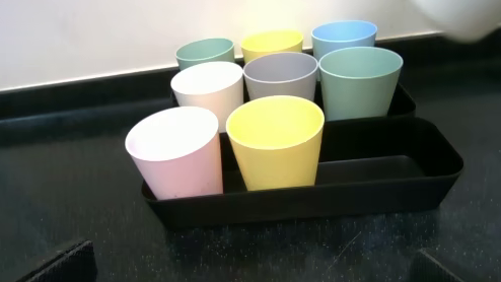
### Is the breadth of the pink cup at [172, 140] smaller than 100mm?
Yes.

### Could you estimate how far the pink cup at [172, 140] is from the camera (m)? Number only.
0.312

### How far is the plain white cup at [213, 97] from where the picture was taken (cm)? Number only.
34.0

